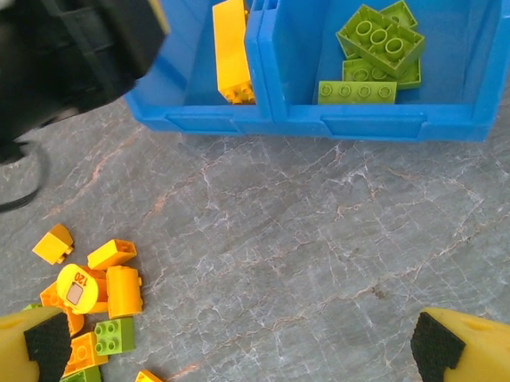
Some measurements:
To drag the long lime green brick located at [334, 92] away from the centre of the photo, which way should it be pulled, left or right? Right.
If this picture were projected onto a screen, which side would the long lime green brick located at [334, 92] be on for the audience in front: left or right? Right.
